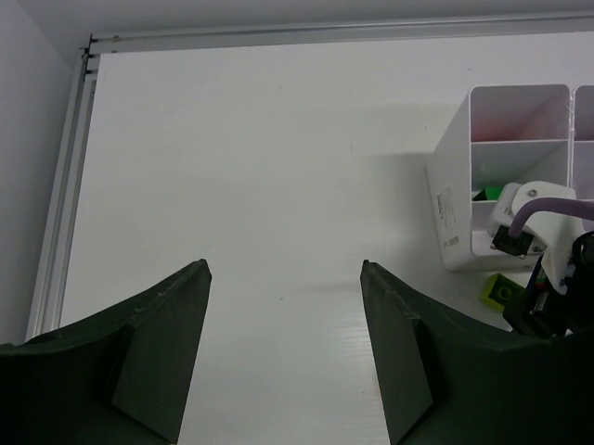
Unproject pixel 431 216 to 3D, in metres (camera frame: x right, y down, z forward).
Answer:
(0.155, -0.008, 0.431)

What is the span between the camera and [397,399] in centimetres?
9.5

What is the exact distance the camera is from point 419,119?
0.48 metres

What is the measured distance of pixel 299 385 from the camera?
0.37 metres

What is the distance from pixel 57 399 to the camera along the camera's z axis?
5.7 centimetres

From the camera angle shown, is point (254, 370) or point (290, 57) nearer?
point (254, 370)

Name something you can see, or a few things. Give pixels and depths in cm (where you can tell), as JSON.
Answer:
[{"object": "green lego", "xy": [484, 194]}, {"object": "tray", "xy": [459, 199], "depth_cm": 35.7}]

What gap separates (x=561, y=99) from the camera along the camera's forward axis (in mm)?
340

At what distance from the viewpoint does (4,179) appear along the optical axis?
17.53 inches

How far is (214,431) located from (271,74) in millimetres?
439

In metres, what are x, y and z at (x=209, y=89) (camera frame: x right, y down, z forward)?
(-0.124, -0.182, 0.494)

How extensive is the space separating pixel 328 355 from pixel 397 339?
30.3 centimetres

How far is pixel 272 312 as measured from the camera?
1.286 ft

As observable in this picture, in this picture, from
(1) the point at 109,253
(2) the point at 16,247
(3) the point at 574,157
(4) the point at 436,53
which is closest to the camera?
(3) the point at 574,157

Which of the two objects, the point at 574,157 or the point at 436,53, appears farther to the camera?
the point at 436,53

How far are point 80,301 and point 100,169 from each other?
0.17 meters

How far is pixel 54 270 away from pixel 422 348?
0.46 m

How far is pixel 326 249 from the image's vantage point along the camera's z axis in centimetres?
41.7
